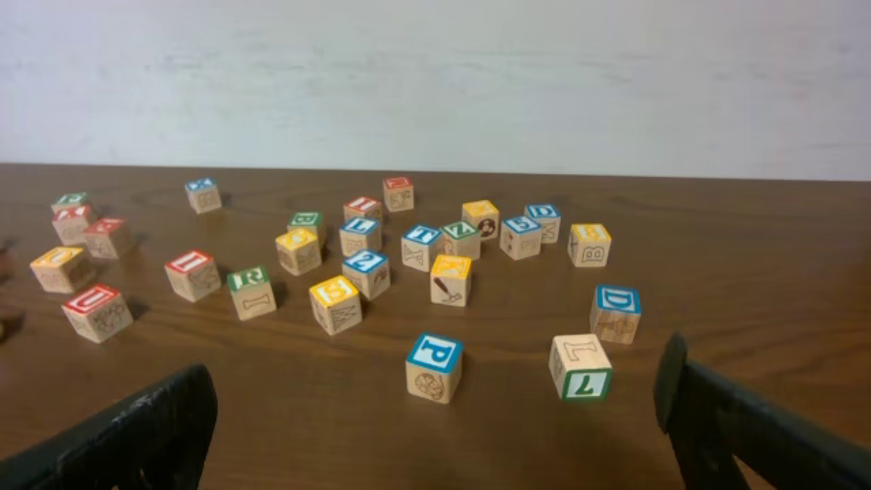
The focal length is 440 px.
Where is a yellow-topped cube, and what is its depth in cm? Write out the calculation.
Position in the image: (452, 267)
Endpoints: (449, 304), (451, 256)
Size in the image = √((451 − 449)² + (304 − 256)²) = 48 px
Actual size ≈ 4.0 cm
Distance = focal length × actual size / size in the image = 440 × 4.0 / 48 = 36.7 cm
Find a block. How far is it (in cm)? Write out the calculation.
Position in the image: (433, 362)
Endpoints: (425, 397), (442, 337)
Size in the image = √((442 − 425)² + (397 − 337)²) = 62 px
Actual size ≈ 4.1 cm
Distance = focal length × actual size / size in the image = 440 × 4.1 / 62 = 29.1 cm
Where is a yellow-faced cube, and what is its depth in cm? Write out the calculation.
Position in the image: (334, 294)
Endpoints: (327, 280), (346, 328)
Size in the image = √((346 − 327)² + (328 − 280)²) = 52 px
Actual size ≈ 4.1 cm
Distance = focal length × actual size / size in the image = 440 × 4.1 / 52 = 34.7 cm
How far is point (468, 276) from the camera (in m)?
0.367
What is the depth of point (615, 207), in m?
0.525
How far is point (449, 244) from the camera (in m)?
0.415
